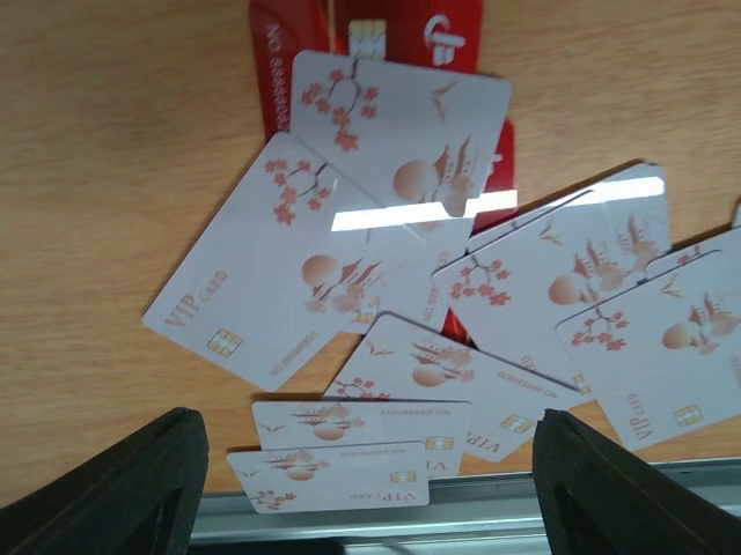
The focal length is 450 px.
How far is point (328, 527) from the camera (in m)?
0.23
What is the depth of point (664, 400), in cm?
17.4
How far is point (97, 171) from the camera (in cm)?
12.6
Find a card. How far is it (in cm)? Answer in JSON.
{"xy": [382, 474], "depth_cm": 20.3}
